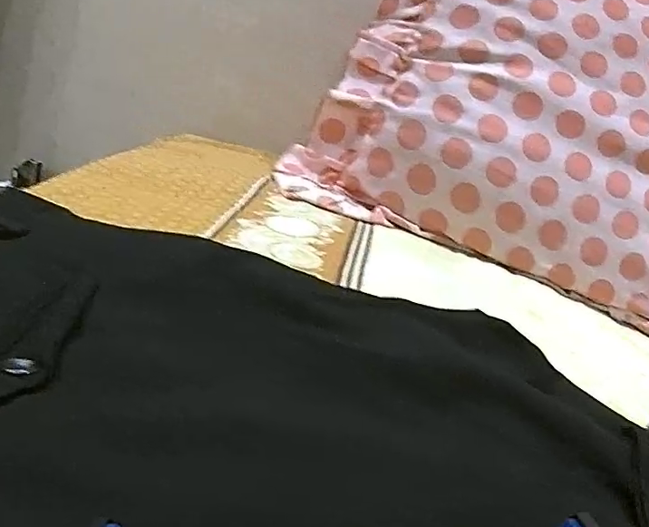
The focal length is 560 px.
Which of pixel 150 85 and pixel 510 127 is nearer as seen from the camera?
pixel 510 127

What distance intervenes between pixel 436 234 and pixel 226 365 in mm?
349

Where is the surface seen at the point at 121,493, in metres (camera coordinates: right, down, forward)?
(-0.059, 0.064, 0.142)

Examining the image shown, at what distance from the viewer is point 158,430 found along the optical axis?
170 mm

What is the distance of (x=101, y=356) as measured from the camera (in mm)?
196

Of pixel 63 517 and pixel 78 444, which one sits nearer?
pixel 63 517

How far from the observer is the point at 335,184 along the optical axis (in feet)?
1.84

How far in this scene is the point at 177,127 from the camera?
68.2 cm

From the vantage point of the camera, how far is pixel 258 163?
583 mm

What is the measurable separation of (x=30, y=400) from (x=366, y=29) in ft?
1.85

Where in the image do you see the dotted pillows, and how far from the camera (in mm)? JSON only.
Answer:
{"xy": [575, 99], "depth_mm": 480}

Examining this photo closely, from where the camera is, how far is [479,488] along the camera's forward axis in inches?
7.94

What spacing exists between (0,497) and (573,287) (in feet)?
1.65

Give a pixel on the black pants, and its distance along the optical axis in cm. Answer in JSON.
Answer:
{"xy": [310, 436], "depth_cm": 19.2}

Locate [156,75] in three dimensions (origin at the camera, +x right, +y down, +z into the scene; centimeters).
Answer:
(-21.2, -24.7, 66.4)

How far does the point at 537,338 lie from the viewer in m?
0.39

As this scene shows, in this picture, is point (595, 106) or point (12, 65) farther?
point (12, 65)

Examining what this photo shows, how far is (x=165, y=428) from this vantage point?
0.566ft

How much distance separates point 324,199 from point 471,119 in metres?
0.16
